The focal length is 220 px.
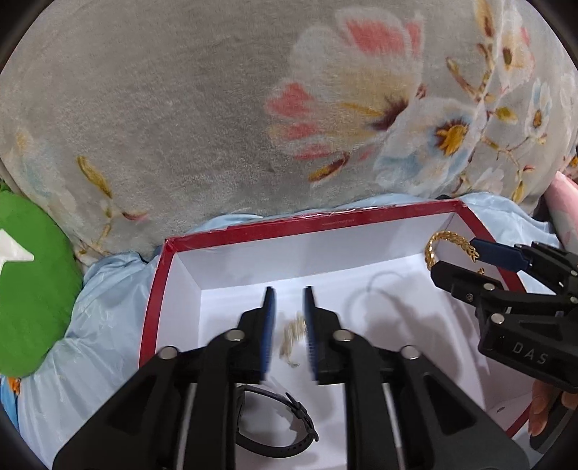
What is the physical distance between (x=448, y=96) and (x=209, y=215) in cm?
35.7

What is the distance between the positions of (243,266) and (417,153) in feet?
0.90

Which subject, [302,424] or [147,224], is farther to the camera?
[147,224]

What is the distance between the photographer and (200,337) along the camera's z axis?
206 mm

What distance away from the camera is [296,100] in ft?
0.61

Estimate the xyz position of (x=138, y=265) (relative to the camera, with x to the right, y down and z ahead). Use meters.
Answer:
(-0.237, 0.049, 0.291)

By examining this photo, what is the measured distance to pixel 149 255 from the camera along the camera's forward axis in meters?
0.31

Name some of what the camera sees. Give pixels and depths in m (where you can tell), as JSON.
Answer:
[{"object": "small pale gold chain", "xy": [293, 334]}, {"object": "open gold link bracelet", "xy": [448, 239]}, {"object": "black strap watch", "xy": [289, 430]}, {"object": "green cushion", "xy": [33, 297]}, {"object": "grey floral blanket", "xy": [217, 109], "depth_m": 0.177}]

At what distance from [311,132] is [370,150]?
0.08 m

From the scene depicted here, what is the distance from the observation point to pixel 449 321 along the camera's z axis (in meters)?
0.19

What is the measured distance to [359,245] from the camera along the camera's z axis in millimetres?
228

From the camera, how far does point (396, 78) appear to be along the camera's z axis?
0.565 ft

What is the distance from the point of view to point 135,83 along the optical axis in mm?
130

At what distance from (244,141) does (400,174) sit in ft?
0.73

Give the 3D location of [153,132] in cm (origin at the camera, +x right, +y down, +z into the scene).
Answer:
(-13.5, -10.2, 17.5)

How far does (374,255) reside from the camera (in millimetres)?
246

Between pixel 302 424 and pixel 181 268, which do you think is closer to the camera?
pixel 302 424

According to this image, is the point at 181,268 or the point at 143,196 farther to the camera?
the point at 143,196
